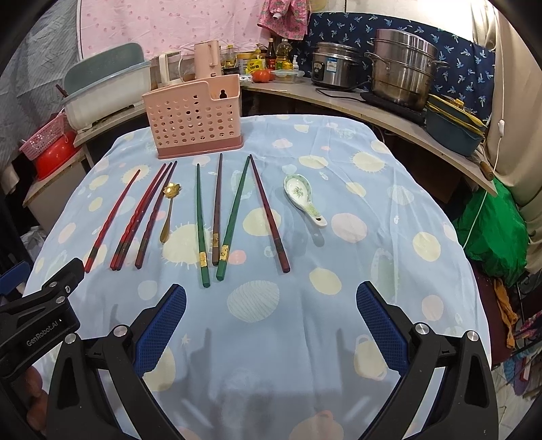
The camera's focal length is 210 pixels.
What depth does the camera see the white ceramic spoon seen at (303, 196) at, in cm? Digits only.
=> 28.3
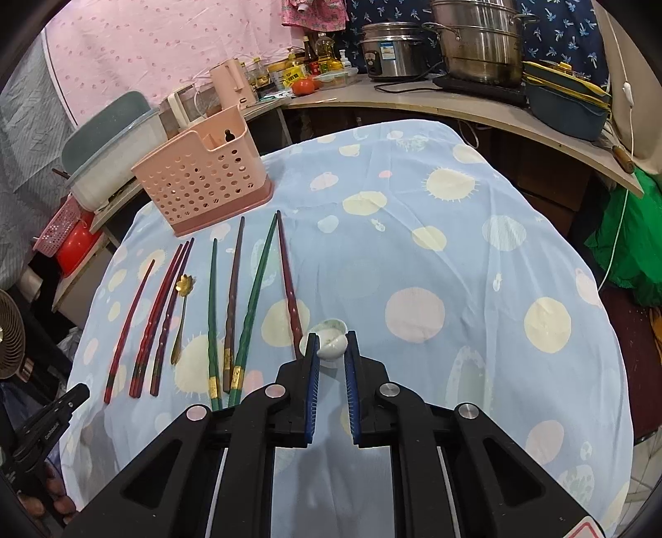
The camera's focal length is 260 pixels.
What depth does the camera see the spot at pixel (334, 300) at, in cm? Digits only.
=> 21.4
